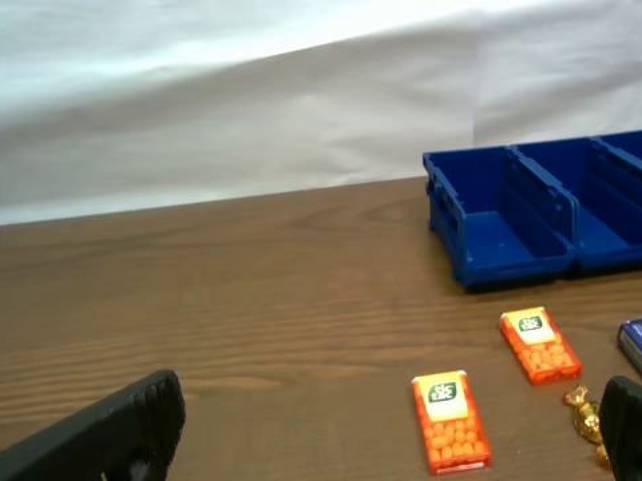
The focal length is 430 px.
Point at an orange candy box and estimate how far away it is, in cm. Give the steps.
Location: (547, 358)
Edge pixels: (520, 310), (560, 380)
Size in pixels = sqrt((560 - 520)^2 + (380 - 310)^2) = 81 px
Actual size: about 6.3 cm
Distance = focal length * actual size / size in pixels = 430 * 6.3 / 81 = 33.4 cm
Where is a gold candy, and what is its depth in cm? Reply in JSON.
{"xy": [586, 408], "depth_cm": 27.5}
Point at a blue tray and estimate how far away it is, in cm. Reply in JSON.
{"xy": [634, 201], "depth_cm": 42.7}
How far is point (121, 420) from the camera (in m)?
0.080
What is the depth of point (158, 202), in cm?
60.7
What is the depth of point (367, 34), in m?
0.525
